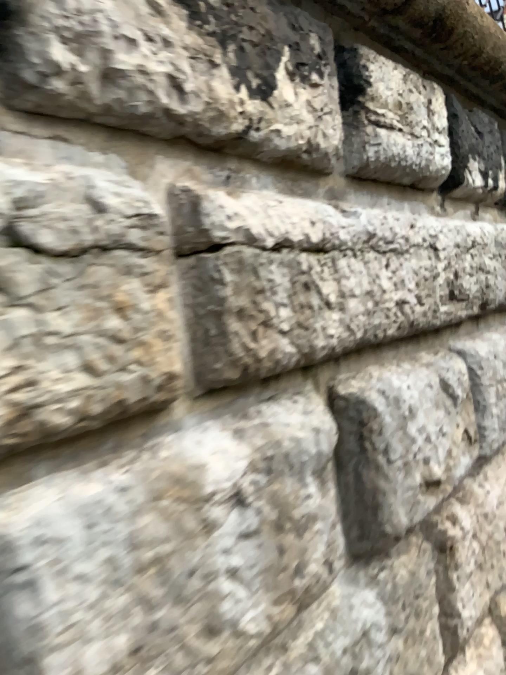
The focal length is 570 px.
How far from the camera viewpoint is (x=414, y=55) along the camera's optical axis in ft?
5.69

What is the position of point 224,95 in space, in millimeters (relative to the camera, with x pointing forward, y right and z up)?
(995, -49, 412)

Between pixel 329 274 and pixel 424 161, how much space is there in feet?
2.19

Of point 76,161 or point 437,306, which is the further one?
point 437,306

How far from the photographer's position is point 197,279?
0.95 meters

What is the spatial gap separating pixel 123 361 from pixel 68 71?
40 cm

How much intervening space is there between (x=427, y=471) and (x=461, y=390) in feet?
1.15

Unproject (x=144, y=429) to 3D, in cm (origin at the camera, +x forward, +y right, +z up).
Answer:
(88, -17, -16)

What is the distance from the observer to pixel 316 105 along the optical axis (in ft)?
4.04

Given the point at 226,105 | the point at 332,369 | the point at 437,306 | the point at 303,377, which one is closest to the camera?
the point at 226,105

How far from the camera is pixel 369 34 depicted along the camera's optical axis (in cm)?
157

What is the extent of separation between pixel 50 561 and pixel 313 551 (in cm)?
56

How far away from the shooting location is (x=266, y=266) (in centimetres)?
104

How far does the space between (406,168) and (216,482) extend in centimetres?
106

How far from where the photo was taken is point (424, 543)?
1521 millimetres

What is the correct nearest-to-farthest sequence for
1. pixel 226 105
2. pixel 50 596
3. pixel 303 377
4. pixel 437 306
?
pixel 50 596 → pixel 226 105 → pixel 303 377 → pixel 437 306

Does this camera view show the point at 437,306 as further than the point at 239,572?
Yes

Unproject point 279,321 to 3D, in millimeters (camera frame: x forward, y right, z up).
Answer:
(1061, 51, 16)

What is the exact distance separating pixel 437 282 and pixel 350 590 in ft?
2.87

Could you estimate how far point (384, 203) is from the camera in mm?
1577

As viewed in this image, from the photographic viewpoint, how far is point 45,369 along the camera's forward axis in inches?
26.7

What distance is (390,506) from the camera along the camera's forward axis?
1.31m

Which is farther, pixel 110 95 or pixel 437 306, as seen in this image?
pixel 437 306
